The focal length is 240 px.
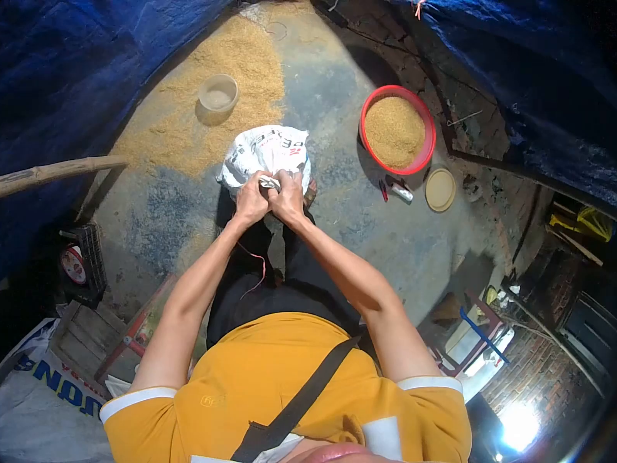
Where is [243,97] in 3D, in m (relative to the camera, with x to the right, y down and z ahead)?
(-0.288, -0.627, 0.951)

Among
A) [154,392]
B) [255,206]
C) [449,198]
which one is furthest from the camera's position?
[449,198]

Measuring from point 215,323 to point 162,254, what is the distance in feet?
3.119

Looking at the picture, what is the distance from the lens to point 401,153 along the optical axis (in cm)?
110.7

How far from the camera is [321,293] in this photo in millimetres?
505

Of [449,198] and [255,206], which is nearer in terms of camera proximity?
[255,206]

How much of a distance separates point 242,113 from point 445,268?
168.5 centimetres

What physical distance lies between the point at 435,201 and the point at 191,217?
143.7cm

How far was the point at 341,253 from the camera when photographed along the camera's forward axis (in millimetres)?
380

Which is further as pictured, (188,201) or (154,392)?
(188,201)

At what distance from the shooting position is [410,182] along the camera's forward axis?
1264mm

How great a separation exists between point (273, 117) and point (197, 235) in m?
0.712

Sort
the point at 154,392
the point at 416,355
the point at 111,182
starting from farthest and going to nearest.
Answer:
the point at 111,182 > the point at 416,355 > the point at 154,392

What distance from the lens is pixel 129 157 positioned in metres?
0.920

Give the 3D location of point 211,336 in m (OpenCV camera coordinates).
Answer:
(-0.184, 0.206, 0.404)

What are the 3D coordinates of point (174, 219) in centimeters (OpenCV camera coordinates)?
(-69.3, -6.1, 108.8)

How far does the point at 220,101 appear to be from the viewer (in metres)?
0.927

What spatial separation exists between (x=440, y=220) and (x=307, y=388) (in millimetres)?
1524

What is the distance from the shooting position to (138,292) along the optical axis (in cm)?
117.2

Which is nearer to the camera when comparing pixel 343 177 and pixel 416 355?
pixel 416 355

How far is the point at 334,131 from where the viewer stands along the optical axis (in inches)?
43.55

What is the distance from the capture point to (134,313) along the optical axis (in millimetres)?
1160

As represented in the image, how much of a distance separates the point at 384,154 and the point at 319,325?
0.985 m
